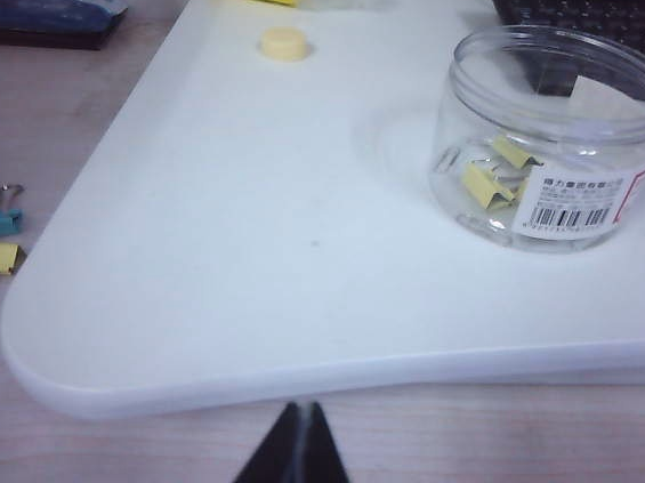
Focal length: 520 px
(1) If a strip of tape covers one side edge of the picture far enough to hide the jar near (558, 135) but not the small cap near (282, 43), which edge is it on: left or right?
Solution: Right.
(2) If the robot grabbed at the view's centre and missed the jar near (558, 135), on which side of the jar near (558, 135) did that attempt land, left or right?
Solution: Left.
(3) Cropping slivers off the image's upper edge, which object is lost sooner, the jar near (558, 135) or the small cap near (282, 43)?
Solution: The small cap.
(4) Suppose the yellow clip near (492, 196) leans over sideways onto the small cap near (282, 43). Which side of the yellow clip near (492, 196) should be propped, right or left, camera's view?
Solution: Left.
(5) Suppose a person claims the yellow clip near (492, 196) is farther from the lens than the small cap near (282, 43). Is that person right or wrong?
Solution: Wrong.
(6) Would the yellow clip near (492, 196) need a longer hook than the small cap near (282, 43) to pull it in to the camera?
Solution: No.
